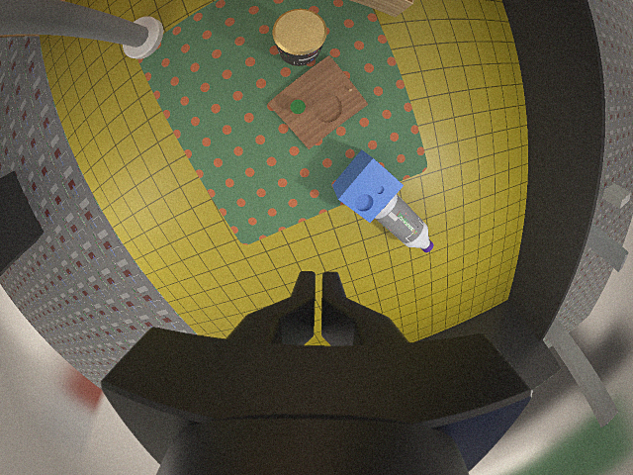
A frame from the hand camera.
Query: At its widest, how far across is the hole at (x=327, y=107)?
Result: 0.05 metres
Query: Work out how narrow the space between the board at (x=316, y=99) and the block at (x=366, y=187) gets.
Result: 0.06 metres
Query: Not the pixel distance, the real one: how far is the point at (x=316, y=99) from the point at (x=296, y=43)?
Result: 0.14 metres
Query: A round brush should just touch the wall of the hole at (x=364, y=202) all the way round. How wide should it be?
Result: 0.03 metres
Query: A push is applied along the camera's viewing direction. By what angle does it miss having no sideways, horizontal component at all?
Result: 31 degrees
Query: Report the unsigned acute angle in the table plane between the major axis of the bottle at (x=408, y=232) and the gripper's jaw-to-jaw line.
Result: 39 degrees
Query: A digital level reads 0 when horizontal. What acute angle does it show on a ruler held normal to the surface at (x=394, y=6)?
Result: 0 degrees
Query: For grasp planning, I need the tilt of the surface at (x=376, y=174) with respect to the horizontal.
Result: 0 degrees
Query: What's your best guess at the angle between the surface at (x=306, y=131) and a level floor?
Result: 0 degrees
